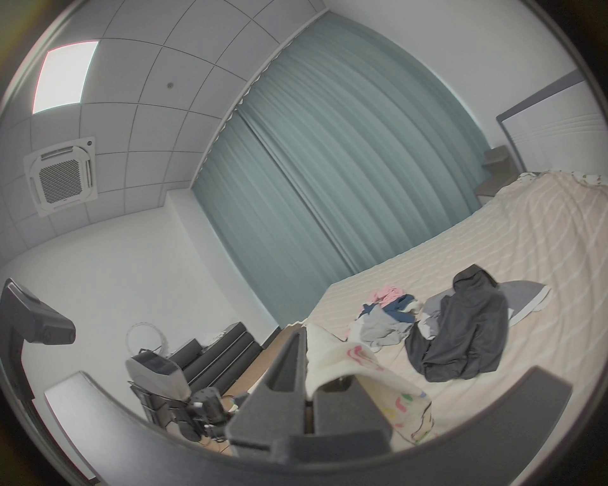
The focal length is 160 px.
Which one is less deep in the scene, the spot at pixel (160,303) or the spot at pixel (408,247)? The spot at pixel (408,247)
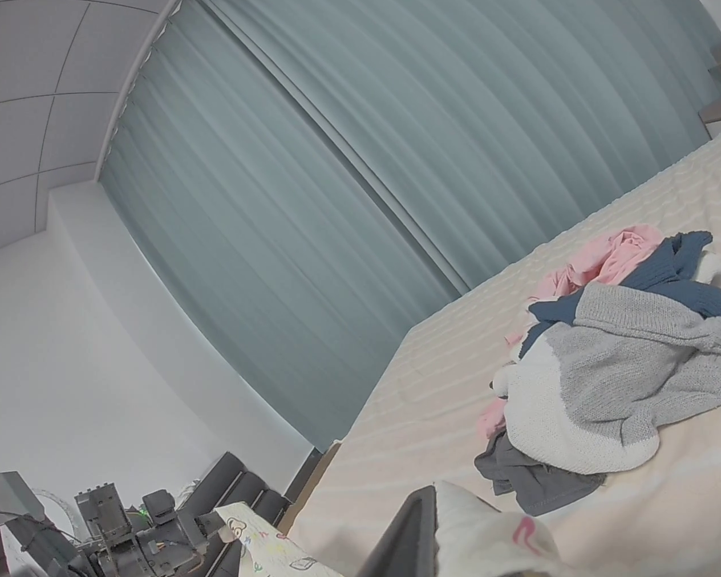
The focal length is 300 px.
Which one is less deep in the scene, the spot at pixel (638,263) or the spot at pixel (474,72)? The spot at pixel (638,263)
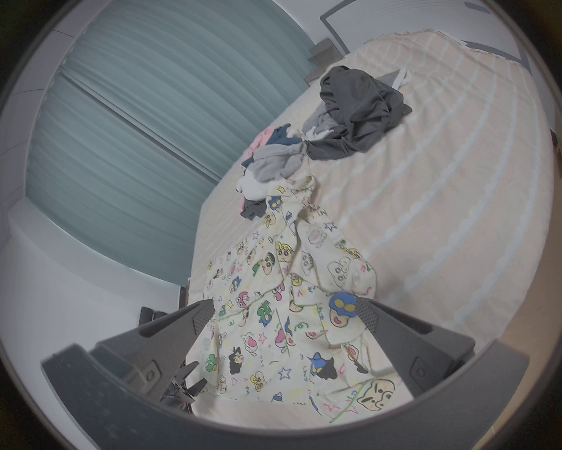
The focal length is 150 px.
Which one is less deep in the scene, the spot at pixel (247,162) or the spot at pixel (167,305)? The spot at pixel (247,162)
